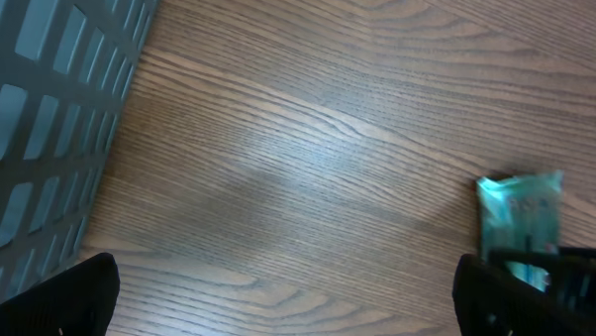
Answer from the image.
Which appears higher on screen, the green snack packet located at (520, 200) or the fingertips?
the green snack packet located at (520, 200)

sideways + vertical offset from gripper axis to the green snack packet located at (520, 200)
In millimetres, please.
212 mm to the right; 85 mm down

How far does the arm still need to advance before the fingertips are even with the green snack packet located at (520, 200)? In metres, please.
0.166 m

